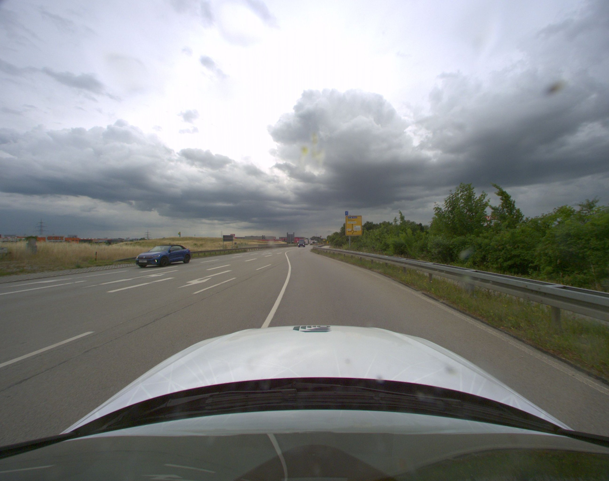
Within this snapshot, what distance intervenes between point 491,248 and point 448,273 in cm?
580

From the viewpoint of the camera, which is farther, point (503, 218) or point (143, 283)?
point (503, 218)

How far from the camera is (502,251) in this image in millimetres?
9528

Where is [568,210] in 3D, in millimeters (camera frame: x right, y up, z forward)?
(9519, 1047, 8347)

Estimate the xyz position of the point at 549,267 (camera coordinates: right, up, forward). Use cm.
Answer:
(785, -92, 743)

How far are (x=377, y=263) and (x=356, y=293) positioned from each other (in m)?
7.46

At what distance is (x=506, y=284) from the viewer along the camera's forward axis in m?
4.43

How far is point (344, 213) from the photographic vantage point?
32297mm

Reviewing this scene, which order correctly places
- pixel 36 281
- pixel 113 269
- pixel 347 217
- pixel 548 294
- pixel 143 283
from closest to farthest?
pixel 548 294, pixel 143 283, pixel 36 281, pixel 113 269, pixel 347 217

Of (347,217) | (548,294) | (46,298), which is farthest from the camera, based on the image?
(347,217)

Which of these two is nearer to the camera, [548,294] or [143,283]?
[548,294]

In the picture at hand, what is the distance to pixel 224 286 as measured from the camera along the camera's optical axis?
319 inches

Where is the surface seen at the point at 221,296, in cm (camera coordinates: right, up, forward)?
(-256, -163, 664)

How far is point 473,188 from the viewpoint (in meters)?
13.1

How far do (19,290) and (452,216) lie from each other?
20.3 meters

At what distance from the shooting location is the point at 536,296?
376cm

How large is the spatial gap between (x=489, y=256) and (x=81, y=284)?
1747 cm

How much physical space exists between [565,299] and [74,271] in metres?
21.5

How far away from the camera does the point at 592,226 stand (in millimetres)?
6460

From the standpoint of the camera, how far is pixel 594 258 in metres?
6.40

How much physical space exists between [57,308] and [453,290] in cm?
1038

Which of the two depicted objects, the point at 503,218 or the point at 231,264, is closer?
the point at 503,218

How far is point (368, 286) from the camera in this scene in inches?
296
